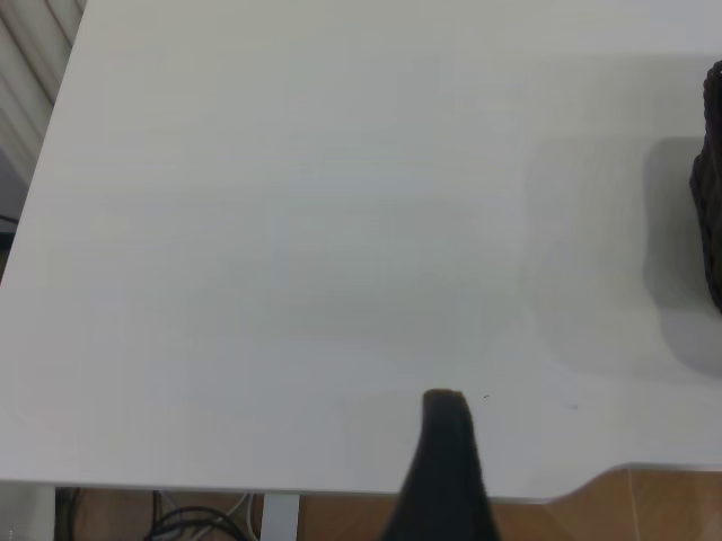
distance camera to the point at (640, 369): 0.487 m
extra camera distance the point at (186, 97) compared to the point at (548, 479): 0.148 m
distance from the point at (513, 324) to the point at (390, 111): 0.217 m
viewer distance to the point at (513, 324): 0.505 m
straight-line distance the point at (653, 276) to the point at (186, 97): 0.411 m
